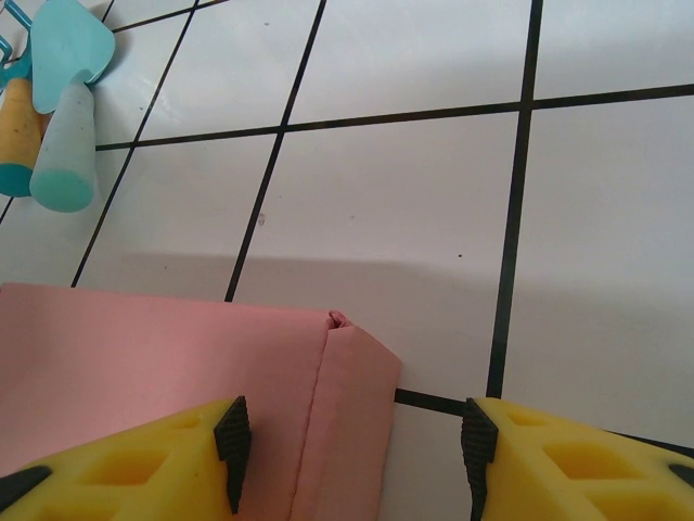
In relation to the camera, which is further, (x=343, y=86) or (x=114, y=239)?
(x=114, y=239)

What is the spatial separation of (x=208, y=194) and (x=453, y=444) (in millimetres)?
144

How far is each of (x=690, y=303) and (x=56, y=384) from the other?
175mm

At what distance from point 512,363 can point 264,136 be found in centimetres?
14.0

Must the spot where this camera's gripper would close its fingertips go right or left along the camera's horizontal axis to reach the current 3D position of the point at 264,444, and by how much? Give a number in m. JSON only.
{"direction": "left", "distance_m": 0.020}

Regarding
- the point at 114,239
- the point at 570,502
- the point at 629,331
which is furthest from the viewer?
the point at 114,239

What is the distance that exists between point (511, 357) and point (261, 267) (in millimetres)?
94

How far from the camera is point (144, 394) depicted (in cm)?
11.1

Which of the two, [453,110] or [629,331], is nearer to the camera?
[629,331]

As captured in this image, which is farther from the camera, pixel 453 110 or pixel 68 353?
pixel 453 110

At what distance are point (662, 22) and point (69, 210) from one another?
0.823 feet

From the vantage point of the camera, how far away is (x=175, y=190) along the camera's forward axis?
0.204 meters

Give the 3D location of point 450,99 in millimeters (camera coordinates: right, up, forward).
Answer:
(38, 61, 157)

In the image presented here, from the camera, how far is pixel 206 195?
0.633ft

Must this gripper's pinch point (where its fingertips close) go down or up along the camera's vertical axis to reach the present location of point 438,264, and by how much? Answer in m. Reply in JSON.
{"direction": "up", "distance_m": 0.035}

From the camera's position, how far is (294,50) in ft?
0.674

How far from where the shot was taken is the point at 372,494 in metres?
0.112

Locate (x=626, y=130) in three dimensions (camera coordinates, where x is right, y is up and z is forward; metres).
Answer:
(0.083, 0.040, 0.126)

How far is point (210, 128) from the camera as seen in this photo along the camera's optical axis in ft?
0.689

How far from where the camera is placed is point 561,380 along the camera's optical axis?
0.109m

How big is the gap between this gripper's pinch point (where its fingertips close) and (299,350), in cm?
2.1

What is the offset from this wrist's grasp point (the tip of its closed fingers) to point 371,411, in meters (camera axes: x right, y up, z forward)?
(0.004, -0.002, 0.014)

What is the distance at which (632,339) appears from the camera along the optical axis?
10.6cm

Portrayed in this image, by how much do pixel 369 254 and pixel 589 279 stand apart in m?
0.066

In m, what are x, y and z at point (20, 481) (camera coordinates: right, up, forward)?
(-0.047, -0.031, 0.061)

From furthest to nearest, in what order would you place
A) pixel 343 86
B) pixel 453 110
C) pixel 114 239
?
pixel 114 239
pixel 343 86
pixel 453 110

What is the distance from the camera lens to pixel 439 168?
5.81 inches
